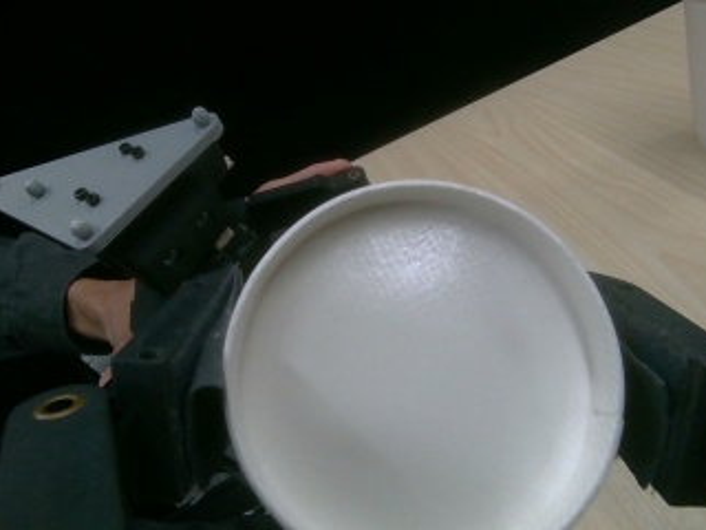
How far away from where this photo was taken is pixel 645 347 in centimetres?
7.5

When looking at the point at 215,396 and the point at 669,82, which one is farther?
the point at 669,82

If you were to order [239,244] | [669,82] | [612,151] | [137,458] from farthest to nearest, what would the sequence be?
[669,82] > [612,151] > [239,244] > [137,458]

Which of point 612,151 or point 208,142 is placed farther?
point 612,151

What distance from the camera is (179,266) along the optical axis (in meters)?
0.174

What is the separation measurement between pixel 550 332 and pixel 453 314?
0.016m

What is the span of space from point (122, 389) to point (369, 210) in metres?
0.046

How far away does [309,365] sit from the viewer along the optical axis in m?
0.076

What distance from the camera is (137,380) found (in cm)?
6.4

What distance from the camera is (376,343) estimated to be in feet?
0.255

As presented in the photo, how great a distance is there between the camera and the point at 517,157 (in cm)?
39.9

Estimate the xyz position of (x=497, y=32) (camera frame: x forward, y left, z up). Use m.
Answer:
(0.703, -0.214, 0.344)

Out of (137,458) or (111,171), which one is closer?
(137,458)

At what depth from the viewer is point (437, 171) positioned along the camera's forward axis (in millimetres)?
429

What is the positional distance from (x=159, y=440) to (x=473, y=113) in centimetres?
47.4

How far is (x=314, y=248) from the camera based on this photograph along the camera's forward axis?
3.19 inches

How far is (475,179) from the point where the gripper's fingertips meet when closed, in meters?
0.311

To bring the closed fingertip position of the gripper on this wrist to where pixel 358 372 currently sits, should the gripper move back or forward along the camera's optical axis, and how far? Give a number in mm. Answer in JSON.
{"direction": "back", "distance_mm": 36}

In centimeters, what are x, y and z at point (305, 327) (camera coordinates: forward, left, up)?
(7.8, 0.8, -1.0)

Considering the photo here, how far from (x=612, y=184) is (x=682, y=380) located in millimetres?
311

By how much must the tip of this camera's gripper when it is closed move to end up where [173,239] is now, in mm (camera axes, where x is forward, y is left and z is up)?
(51, 71, 15)

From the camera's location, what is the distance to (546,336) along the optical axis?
79mm

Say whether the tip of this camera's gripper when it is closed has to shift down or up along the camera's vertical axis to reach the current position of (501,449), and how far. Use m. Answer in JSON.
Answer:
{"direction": "down", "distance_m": 0.022}

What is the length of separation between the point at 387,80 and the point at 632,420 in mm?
694

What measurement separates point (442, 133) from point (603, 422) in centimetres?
43.4

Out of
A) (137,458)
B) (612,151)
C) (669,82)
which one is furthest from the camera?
(669,82)

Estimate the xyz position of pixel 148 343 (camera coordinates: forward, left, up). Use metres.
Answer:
(0.069, 0.029, -0.011)
